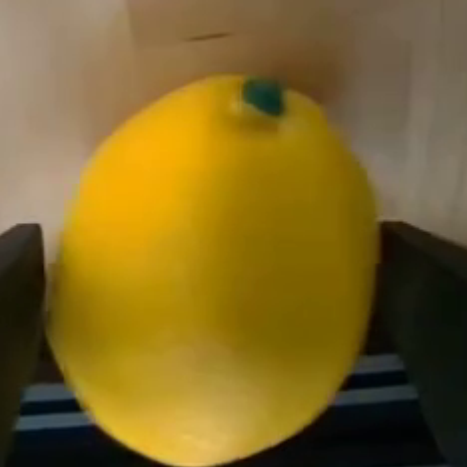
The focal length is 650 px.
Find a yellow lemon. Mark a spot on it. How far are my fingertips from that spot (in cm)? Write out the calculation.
Where the fingertips would meet: pixel (208, 263), depth ≈ 11.0 cm
Yellow lemon: pixel (212, 286), depth ≈ 8.7 cm
Forward = object depth - fingertip depth = 8.7 - 11.0 = -2.3 cm
Right of the fingertips ≈ -0.1 cm
Down from the fingertips ≈ -0.1 cm
Straight-line distance = √(forward² + right² + down²) = √((-2.3)² + (-0.1)² + (-0.1)²) = 2.3 cm
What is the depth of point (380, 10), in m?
0.107
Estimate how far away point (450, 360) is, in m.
0.084
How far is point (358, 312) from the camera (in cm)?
9.6
